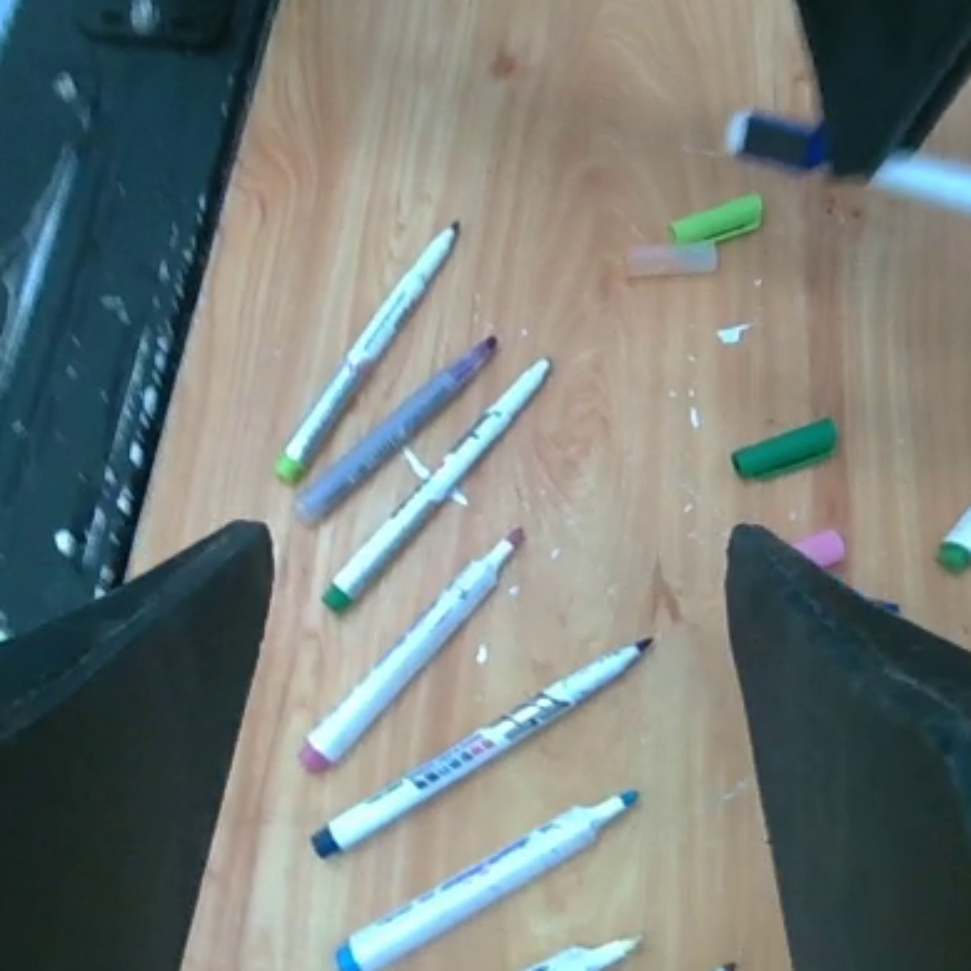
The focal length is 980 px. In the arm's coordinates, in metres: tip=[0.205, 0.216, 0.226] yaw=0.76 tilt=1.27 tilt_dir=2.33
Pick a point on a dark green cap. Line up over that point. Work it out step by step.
Dark green cap: at (802, 448)
Going straight down, the gripper lands at: (512, 713)
Error right in the picture: about 0.111 m
Error up in the picture: about 0.099 m
Picture right, in the arm's axes = (cos(yaw), sin(yaw)) = (cos(0.76), sin(0.76)) = (0.725, 0.689)
Picture up, in the arm's axes = (-sin(yaw), cos(yaw)) = (-0.689, 0.725)
Move = error right * picture right + error up * picture up = 0.111 * (0.725, 0.689) + 0.099 * (-0.689, 0.725) = (0.012, 0.148) m
Goal = tip + move = (0.205, 0.216) + (0.012, 0.148) = (0.217, 0.364) m
Length of the move = sqrt(0.012^2 + 0.148^2) = 0.148 m
Already lined up (within 0.02 m)? 0.148 >= 0.02, so no
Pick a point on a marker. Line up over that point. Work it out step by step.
Marker: at (420, 922)
Going straight down, the gripper lands at: (512, 713)
Error right in the picture: about -0.029 m
Error up in the picture: about -0.066 m
Picture right, in the arm's axes = (cos(yaw), sin(yaw)) = (cos(0.76), sin(0.76)) = (0.725, 0.689)
Picture up, in the arm's axes = (-sin(yaw), cos(yaw)) = (-0.689, 0.725)
Move = error right * picture right + error up * picture up = -0.029 * (0.725, 0.689) + (-0.066) * (-0.689, 0.725) = (0.024, -0.068) m
Goal = tip + move = (0.205, 0.216) + (0.024, -0.068) = (0.229, 0.148) m
Length of the move = sqrt(0.024^2 + (-0.068)^2) = 0.072 m
Already lined up (within 0.02 m)? 0.072 >= 0.02, so no
